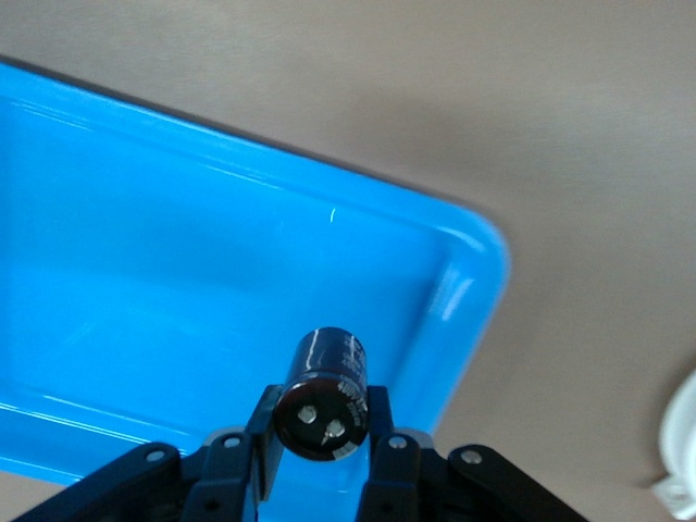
Question: Estimate the distance between the camera and the blue tray near column 140, row 283. Use cm.
Answer: 26.4cm

Question: Estimate the distance between the camera and the capacitor near column 323, row 396. Use cm.
Answer: 13.3cm

Question: Estimate the distance between the camera and point column 233, row 412. Use cm.
Answer: 30.1cm

Question: Estimate the distance between the camera and point column 656, row 450. Use cm.
Answer: 30.7cm

Question: Estimate the distance between the camera and point column 522, row 173. Use cm.
Answer: 23.5cm

Question: Estimate the distance between the camera and point column 22, row 137. Use cm.
Answer: 23.2cm

Question: Looking at this photo, what's the depth of point column 70, row 298? Use cm.
Answer: 27.0cm

Question: Camera distance of point column 30, row 59? Use cm.
Answer: 21.8cm

